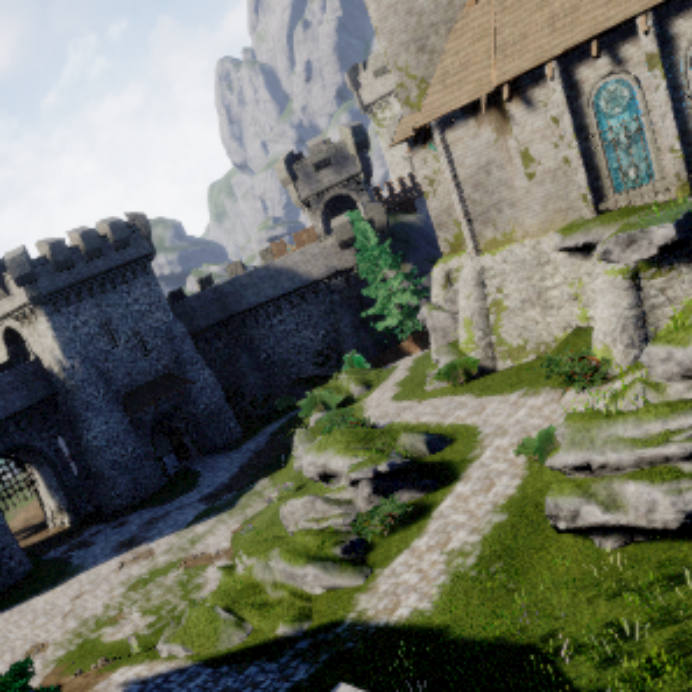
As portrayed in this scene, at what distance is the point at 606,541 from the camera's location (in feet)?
57.3

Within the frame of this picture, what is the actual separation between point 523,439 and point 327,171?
4187cm

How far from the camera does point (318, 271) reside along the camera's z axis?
190 ft

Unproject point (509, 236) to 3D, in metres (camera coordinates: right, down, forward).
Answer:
(6.22, -4.01, 33.22)

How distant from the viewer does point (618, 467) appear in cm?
1716

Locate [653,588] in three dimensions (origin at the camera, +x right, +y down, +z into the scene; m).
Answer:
(6.02, 4.94, 15.50)

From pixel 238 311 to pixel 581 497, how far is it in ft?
145

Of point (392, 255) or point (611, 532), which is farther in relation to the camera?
point (392, 255)

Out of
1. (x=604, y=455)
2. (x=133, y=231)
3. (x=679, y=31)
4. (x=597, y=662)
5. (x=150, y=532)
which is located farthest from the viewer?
(x=133, y=231)

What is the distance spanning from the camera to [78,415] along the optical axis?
47.0m

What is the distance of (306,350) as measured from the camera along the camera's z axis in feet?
195

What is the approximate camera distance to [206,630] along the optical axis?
19.0m

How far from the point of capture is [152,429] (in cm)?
5131

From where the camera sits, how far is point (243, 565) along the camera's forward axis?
22.0m

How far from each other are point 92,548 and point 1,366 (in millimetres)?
16631

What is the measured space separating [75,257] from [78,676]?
3268cm

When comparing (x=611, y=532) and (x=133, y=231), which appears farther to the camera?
(x=133, y=231)

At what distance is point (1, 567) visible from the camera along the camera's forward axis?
38676mm

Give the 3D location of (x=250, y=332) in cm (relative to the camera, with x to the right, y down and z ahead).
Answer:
(-776, -82, 5959)

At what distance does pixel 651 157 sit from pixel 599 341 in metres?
7.35

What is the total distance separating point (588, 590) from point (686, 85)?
62.0ft

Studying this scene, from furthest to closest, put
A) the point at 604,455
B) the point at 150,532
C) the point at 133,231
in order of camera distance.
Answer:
the point at 133,231
the point at 150,532
the point at 604,455

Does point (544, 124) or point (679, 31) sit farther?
point (544, 124)
